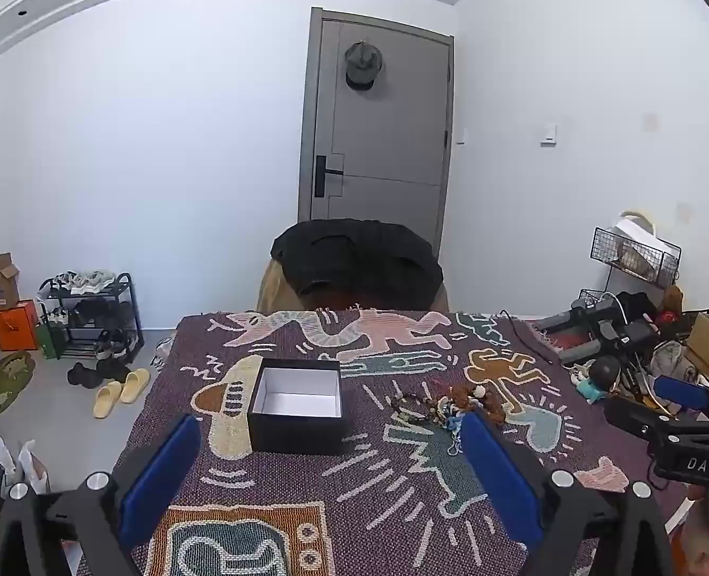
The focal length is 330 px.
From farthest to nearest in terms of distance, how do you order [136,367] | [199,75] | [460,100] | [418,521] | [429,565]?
[460,100] → [136,367] → [199,75] → [418,521] → [429,565]

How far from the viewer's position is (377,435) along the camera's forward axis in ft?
1.245

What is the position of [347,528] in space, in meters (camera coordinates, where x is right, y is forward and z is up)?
(-0.003, 0.248, -0.226)

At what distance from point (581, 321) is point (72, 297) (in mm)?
2251

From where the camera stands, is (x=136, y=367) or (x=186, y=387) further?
(x=136, y=367)

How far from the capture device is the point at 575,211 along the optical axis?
0.981m

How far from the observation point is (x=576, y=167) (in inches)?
37.16

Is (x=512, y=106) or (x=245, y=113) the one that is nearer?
(x=512, y=106)

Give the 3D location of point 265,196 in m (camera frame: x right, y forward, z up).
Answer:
(-0.484, 1.717, 0.512)

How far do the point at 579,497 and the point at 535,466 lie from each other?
0.019 m

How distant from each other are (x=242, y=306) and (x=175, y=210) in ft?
2.349

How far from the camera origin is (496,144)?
1.405m

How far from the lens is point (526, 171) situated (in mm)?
1226

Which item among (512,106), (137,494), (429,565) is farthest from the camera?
(512,106)

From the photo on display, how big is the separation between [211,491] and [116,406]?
143.9cm

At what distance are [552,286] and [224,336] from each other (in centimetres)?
116.1

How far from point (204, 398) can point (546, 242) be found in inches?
50.35

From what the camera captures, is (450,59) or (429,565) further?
(450,59)

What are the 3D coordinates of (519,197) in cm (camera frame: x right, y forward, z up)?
(73.8, 129.6, 41.7)

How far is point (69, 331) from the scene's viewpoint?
61.15 inches

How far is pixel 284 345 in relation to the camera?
1.874 feet

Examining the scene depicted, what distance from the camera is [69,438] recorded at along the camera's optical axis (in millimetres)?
940

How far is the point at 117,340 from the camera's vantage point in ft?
5.040
